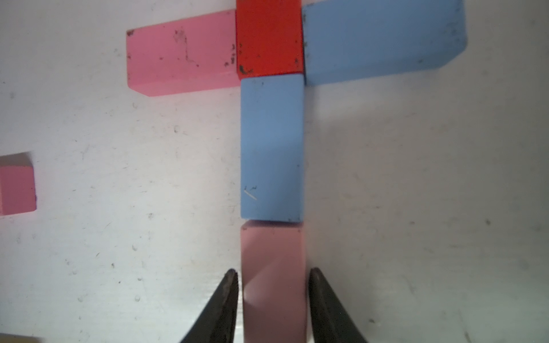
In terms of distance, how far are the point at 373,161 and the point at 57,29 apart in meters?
0.21

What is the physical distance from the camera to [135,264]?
117 mm

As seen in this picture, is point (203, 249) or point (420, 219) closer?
point (420, 219)

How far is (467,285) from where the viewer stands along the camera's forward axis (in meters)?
0.09

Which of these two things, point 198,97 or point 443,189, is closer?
point 443,189

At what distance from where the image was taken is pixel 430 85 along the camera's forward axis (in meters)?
0.09

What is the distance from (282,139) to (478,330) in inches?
4.57

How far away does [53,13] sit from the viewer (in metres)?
0.13

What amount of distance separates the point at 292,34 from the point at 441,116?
7.5cm

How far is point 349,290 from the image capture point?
0.309 ft

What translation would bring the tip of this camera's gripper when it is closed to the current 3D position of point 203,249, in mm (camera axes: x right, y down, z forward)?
(-40, -8, 13)

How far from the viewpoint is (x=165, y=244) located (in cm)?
11.3

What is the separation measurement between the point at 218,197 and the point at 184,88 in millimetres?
57

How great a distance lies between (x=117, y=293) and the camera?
119 millimetres

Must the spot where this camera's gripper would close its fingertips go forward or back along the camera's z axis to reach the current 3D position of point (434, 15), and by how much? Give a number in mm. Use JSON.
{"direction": "back", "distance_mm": 21}

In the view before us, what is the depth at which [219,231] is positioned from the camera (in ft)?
0.35

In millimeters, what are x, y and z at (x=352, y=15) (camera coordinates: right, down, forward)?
(33, -59, 79)

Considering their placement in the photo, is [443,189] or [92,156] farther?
[92,156]

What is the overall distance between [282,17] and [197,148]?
0.240 ft

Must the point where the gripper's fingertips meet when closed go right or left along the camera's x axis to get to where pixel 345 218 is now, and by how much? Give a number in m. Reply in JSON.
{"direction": "right", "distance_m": 0.035}

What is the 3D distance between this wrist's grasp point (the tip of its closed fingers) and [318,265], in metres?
0.02

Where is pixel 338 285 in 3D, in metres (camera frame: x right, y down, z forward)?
(0.032, 0.053, 0.095)

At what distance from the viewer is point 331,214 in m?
0.10

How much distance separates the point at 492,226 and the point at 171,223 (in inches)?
6.16

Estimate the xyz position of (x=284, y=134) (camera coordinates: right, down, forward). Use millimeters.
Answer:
(5, -14, 85)
